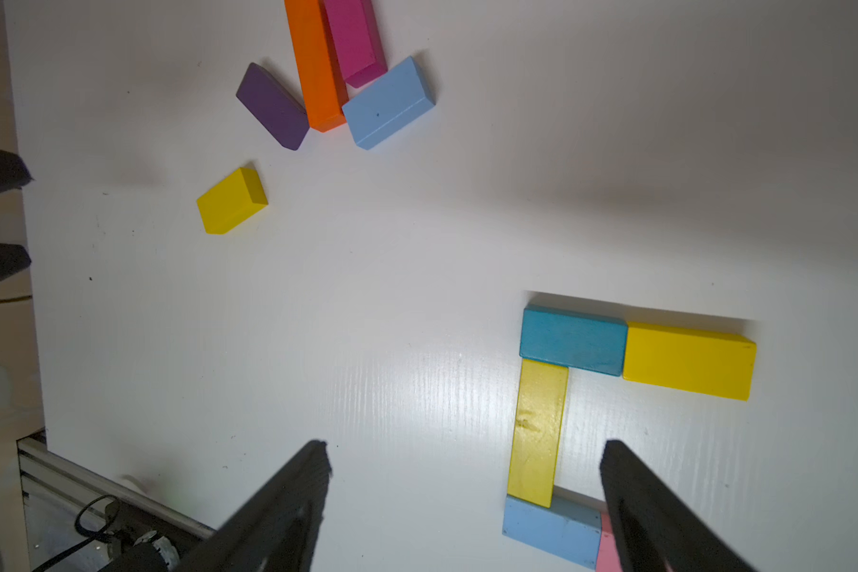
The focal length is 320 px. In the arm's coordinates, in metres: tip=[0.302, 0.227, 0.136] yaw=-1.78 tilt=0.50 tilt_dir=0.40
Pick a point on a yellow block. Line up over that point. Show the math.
Yellow block: pixel (543, 378)
Going straight down, the gripper lands at: (516, 352)
Offset right in the picture ≈ 0.019 m
Offset up in the picture ≈ -0.010 m
Picture right, in the arm's axes = (cos(yaw), sin(yaw)) = (cos(-1.78), sin(-1.78)) = (-0.208, -0.978)
Picture up, in the arm's axes = (-sin(yaw), cos(yaw)) = (0.978, -0.208)
Move = offset right * picture right + offset up * picture up = 0.019 * (-0.208, -0.978) + (-0.010) * (0.978, -0.208) = (-0.014, -0.017) m
Goal = tip + move = (0.302, 0.227) + (-0.014, -0.017) = (0.288, 0.210) m
Distance to move = sqrt((-0.014)^2 + (-0.017)^2) = 0.022 m
Lined up before moving (within 0.02 m)? 0.022 >= 0.02, so no
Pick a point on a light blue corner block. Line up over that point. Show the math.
Light blue corner block: pixel (562, 529)
Going straight down, the gripper lands at: (516, 352)
Offset right in the picture ≈ 0.032 m
Offset up in the picture ≈ -0.103 m
Picture right, in the arm's axes = (cos(yaw), sin(yaw)) = (cos(-1.78), sin(-1.78)) = (-0.208, -0.978)
Picture up, in the arm's axes = (-sin(yaw), cos(yaw)) = (0.978, -0.208)
Move = offset right * picture right + offset up * picture up = 0.032 * (-0.208, -0.978) + (-0.103) * (0.978, -0.208) = (-0.107, -0.010) m
Goal = tip + move = (0.302, 0.227) + (-0.107, -0.010) = (0.195, 0.217) m
Distance to move = sqrt((-0.107)^2 + (-0.010)^2) = 0.107 m
Lined up before moving (within 0.02 m)? 0.107 >= 0.02, so no
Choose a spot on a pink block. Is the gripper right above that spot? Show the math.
Pink block: pixel (352, 22)
Going straight down, the gripper lands at: (516, 352)
Offset right in the picture ≈ -0.115 m
Offset up in the picture ≈ 0.210 m
Picture right, in the arm's axes = (cos(yaw), sin(yaw)) = (cos(-1.78), sin(-1.78)) = (-0.208, -0.978)
Picture up, in the arm's axes = (-sin(yaw), cos(yaw)) = (0.978, -0.208)
Move = offset right * picture right + offset up * picture up = -0.115 * (-0.208, -0.978) + 0.210 * (0.978, -0.208) = (0.229, 0.069) m
Goal = tip + move = (0.302, 0.227) + (0.229, 0.069) = (0.531, 0.296) m
Distance to move = sqrt(0.229^2 + 0.069^2) = 0.239 m
Lined up (within 0.02 m)? 0.239 >= 0.02, so no
